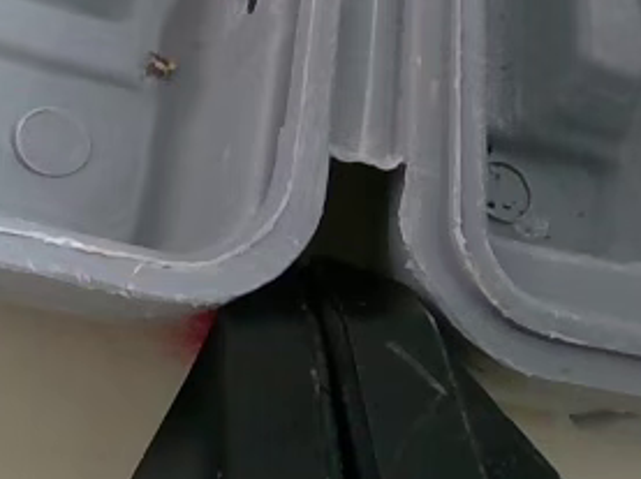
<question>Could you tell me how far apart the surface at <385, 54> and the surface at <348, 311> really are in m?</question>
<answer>Around 0.026 meters, point to point.</answer>
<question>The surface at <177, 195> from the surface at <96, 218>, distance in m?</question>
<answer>0.009 meters</answer>
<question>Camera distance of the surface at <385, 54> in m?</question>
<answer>0.086 meters, roughly.</answer>
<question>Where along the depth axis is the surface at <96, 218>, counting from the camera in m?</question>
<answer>The camera is 0.099 meters from the surface at <96, 218>.</answer>
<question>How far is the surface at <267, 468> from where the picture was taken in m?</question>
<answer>0.063 meters.</answer>
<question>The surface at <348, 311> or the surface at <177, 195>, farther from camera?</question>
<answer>The surface at <177, 195> is deeper.</answer>
